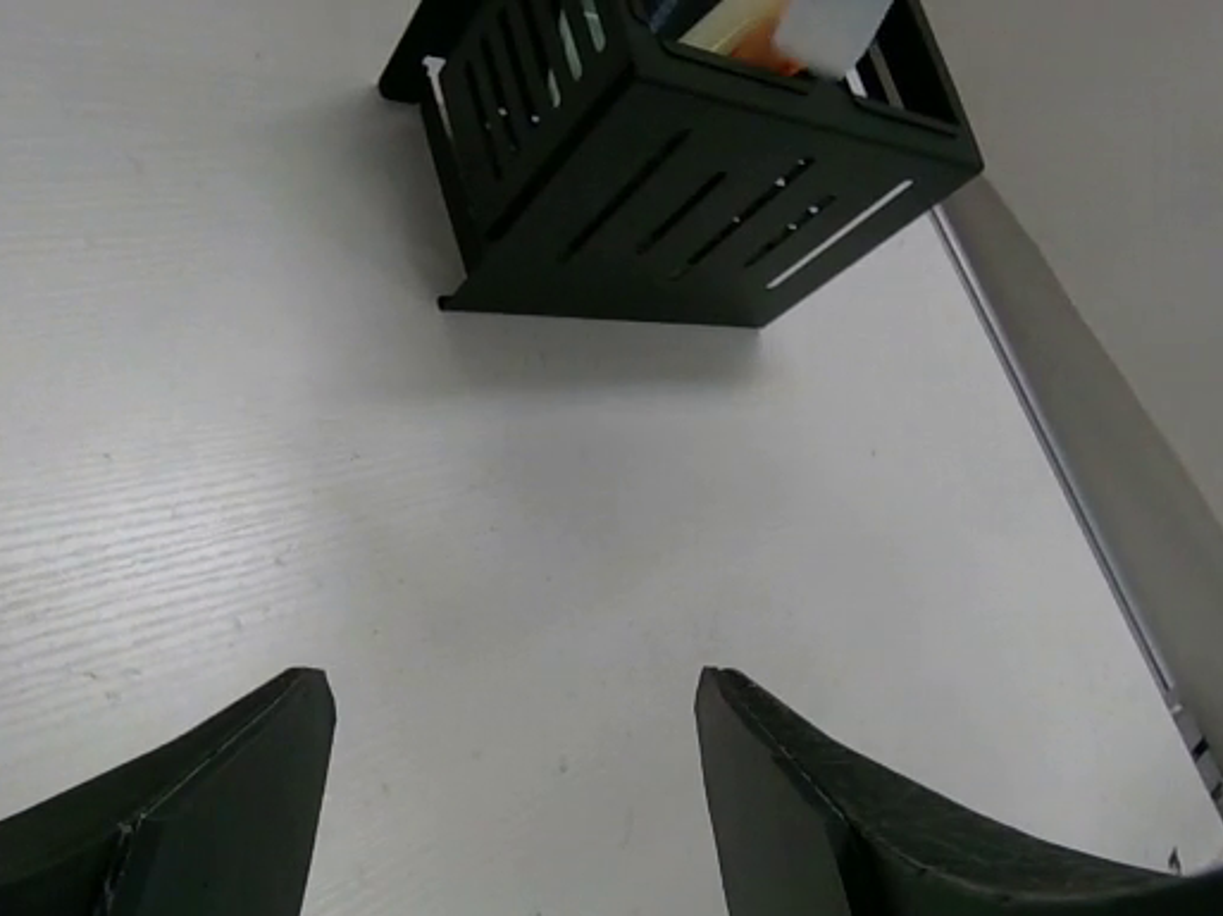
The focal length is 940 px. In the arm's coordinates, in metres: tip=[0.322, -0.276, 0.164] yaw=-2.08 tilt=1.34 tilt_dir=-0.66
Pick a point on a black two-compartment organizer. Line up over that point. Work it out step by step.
Black two-compartment organizer: at (628, 172)
Where the gripper would land: (252, 822)
Gap right in the image ≈ 0.073 m
Gap up in the image ≈ 0.203 m
Image right, in the arm's axes = (cos(yaw), sin(yaw)) = (cos(-2.08), sin(-2.08)) = (-0.487, -0.873)
Image up, in the arm's axes = (-sin(yaw), cos(yaw)) = (0.873, -0.487)
Move = gap right · image right + gap up · image up = 0.073 · (-0.487, -0.873) + 0.203 · (0.873, -0.487) = (0.142, -0.163) m
Target = tip + move = (0.322, -0.276) + (0.142, -0.163) = (0.464, -0.439) m
Length of the move = √(0.142² + (-0.163)²) = 0.216 m
Lined up already (within 0.02 m)? 0.216 ≥ 0.02, so no
